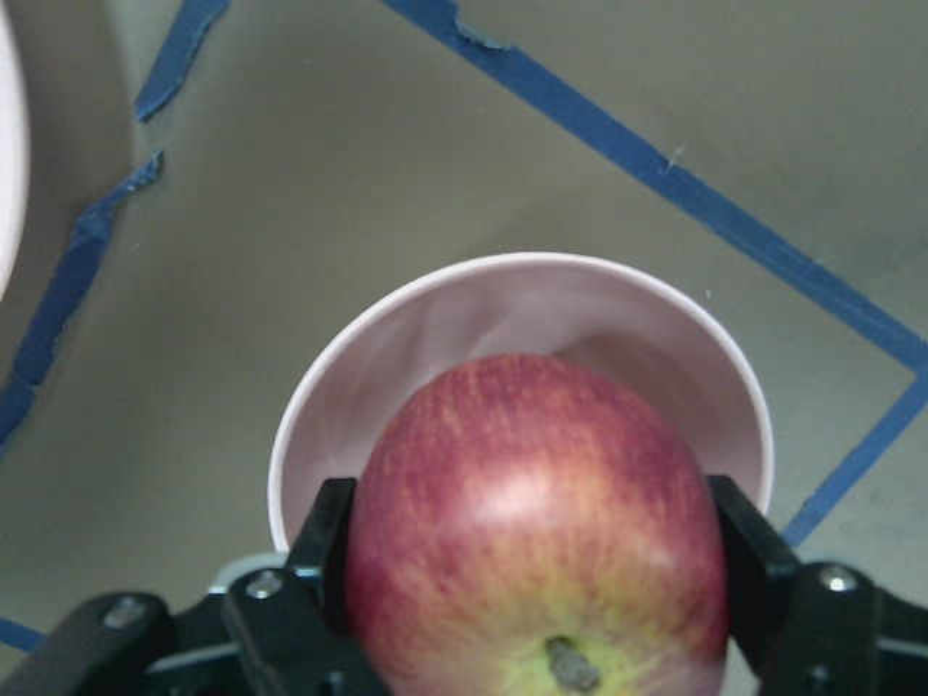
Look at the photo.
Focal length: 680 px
What does the arm have to do, in the gripper's frame, to bring its fingertips to the plate at 15,119? Round it.
Left: 4 inches; up: 3 inches; forward: 0 inches
What does the arm have to do, in the gripper's frame, to bring its fingertips to the small deep pink bowl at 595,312? Round it.
Right: 1 inch; up: 2 inches; forward: 2 inches
Check the distance from my fingertips to the apple. Round it.
~2 inches
